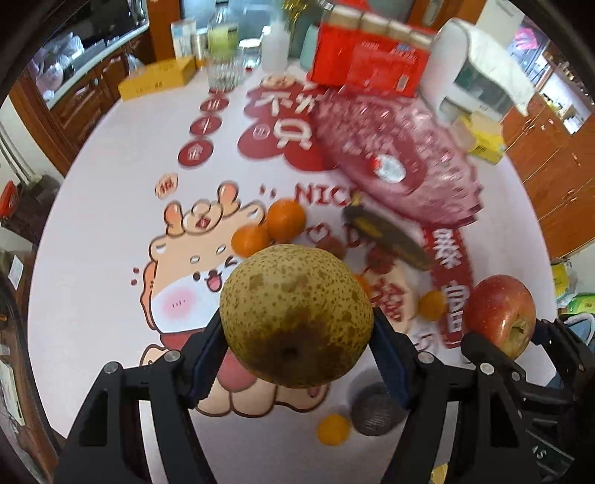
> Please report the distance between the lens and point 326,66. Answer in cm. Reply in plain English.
Seen from the camera, point 326,66 lies at a depth of 34.3 cm.
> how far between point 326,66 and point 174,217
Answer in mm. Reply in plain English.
Between point 326,66 and point 174,217, the distance is 402 mm.
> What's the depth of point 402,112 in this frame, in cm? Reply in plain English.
In this image, the depth of point 402,112 is roughly 31.6 cm.
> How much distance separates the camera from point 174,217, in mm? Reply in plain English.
The depth of point 174,217 is 251 mm.
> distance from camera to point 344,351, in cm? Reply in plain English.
Point 344,351 is at a depth of 8.5 cm.
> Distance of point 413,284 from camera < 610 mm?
yes
